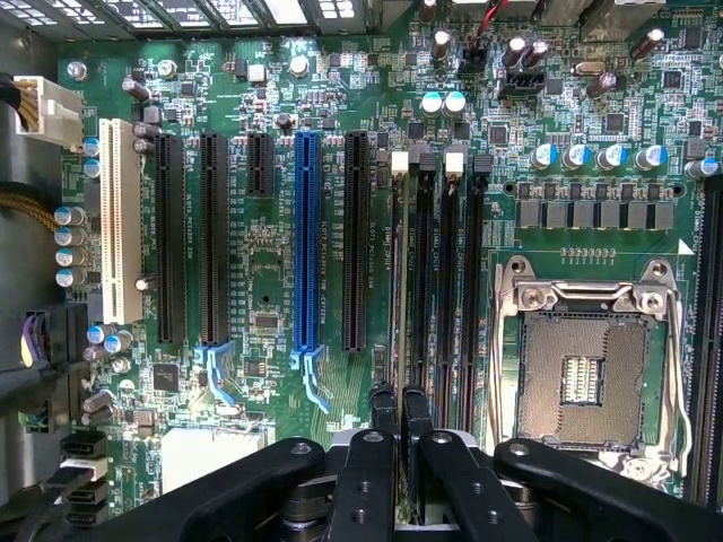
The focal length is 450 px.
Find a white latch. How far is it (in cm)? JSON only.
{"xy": [398, 164], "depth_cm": 16.8}
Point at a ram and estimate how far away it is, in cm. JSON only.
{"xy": [398, 294], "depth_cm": 18.6}
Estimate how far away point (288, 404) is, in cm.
19.8
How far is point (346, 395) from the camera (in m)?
0.195
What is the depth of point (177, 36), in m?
0.189
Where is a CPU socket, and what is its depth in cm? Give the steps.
Position in the image: (583, 366)
Edge pixels: (489, 363), (681, 367)
Size in pixels = sqrt((681 - 489)^2 + (367 - 363)^2) = 192 px
Real size: about 7.6 cm
Depth = focal length * real size / size in pixels = 450 * 7.6 / 192 = 17.8 cm
